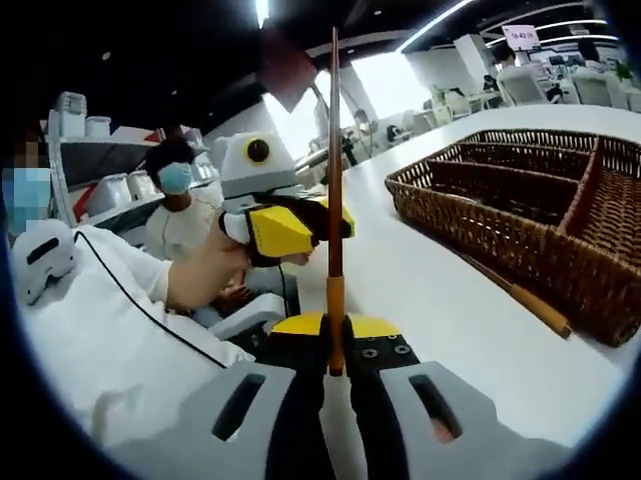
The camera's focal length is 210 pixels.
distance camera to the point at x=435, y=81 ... 12.1 ft.
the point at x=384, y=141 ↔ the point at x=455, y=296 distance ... 15.5 ft.
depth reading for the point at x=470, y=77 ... 11.5 ft.
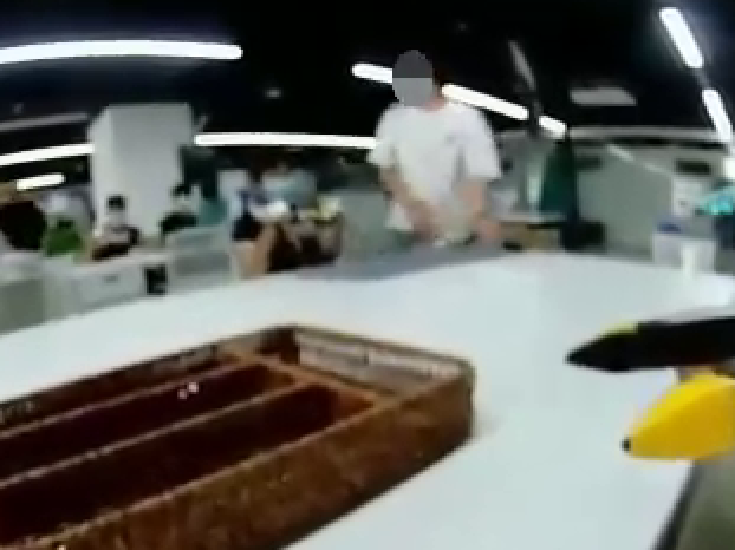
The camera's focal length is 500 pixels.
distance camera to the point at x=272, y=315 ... 2.7 ft.
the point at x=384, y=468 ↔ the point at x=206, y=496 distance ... 0.4 ft.
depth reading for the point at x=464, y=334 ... 2.2 ft.
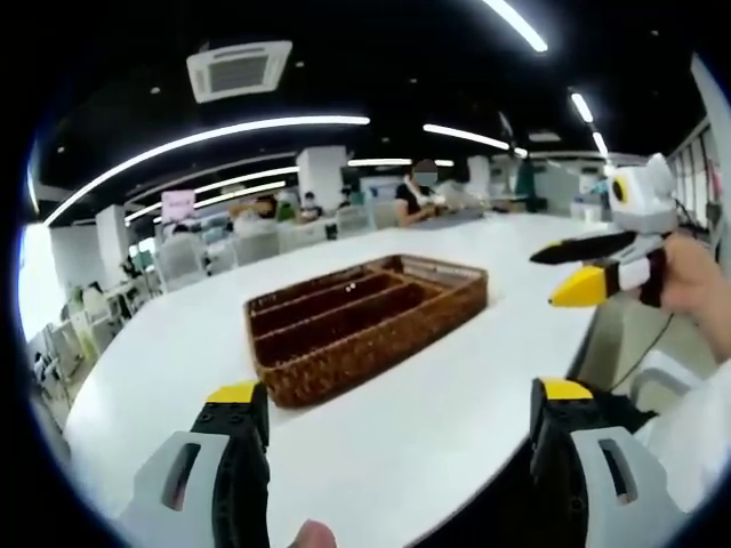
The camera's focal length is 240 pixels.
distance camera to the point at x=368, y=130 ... 12.0 ft.
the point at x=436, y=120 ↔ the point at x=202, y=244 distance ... 12.8 ft.
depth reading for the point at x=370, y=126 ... 11.6 ft.
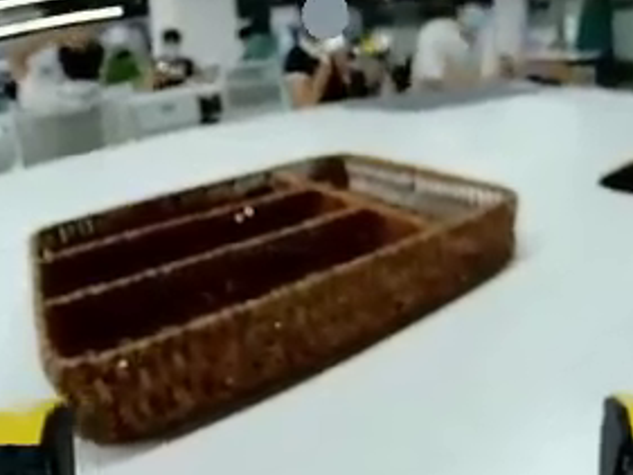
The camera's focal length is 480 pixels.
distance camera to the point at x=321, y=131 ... 3.1 ft.
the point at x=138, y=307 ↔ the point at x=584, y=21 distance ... 6.1 ft.
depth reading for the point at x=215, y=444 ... 0.7 ft.
